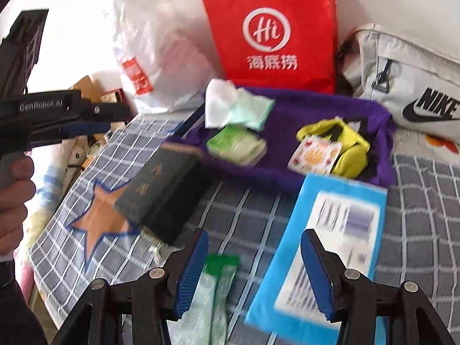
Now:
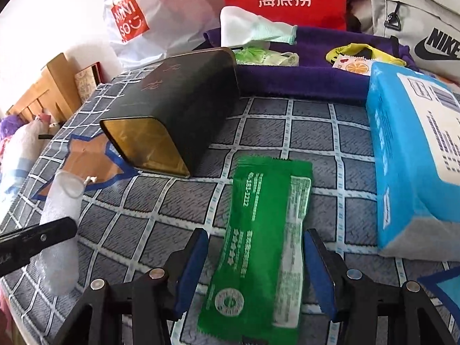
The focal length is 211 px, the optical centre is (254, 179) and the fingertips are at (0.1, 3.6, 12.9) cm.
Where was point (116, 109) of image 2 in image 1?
[119, 201]
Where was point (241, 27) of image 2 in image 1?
[221, 108]
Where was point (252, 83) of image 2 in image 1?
[220, 174]
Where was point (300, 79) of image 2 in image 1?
[252, 178]
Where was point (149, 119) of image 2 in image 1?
[138, 222]
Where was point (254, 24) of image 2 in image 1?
[232, 105]
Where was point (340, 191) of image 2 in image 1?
[251, 277]
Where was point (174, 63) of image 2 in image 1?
[158, 163]
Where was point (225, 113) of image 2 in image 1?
[198, 196]
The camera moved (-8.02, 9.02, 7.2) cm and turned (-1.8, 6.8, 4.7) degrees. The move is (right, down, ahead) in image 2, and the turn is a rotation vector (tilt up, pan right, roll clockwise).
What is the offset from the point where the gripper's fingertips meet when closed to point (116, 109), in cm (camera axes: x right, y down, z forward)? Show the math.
Match in image 1: (119, 201)
Lens distortion: too large to triangulate
Depth ~ 13.1 cm
Right of the camera ~ -10.7 cm
Down from the camera ~ -5.5 cm
From the fingertips = (right, down, depth) - fingertips = (-10.7, -5.5, 13.1) - (0.1, 3.6, 12.9) = (-10.8, -9.1, 0.2) cm
Between the fingers? no
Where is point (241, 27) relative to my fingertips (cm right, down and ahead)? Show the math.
Match in image 1: (221, 108)
Lens distortion: too large to triangulate
Depth ~ 22.9 cm
Right of the camera ~ -1.7 cm
Down from the camera ~ -20.4 cm
From the fingertips = (right, down, depth) - fingertips = (-1.7, -20.4, 22.9) - (0.1, 3.6, 12.9) = (-1.8, -24.0, 10.0) cm
Between the fingers? no
